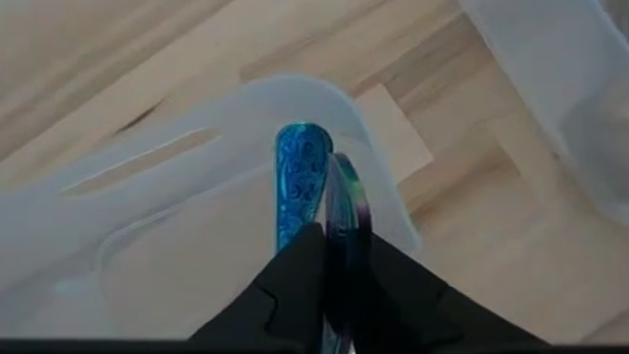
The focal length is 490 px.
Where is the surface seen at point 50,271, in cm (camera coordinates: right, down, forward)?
(-11.4, 4.0, 20.3)

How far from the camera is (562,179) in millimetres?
202

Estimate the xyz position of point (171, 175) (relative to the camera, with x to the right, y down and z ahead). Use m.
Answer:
(-0.062, -0.001, 0.207)

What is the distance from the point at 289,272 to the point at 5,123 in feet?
0.634

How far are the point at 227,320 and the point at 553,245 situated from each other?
0.572 ft

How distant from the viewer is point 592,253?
19.9cm

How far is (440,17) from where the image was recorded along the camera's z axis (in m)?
0.211

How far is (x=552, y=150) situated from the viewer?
20.4 centimetres

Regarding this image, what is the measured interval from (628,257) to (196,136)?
0.184m

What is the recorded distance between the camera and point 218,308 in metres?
0.200

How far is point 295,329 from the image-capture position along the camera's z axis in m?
0.061

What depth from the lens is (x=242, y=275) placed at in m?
0.201

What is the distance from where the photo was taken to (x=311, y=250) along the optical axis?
8.9 cm

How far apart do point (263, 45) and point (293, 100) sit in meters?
0.029

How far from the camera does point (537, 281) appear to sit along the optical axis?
0.198 meters

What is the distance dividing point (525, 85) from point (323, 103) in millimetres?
86

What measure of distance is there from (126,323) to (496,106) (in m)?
0.180

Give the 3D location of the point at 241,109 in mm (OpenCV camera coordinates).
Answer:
(-32, -29, 209)
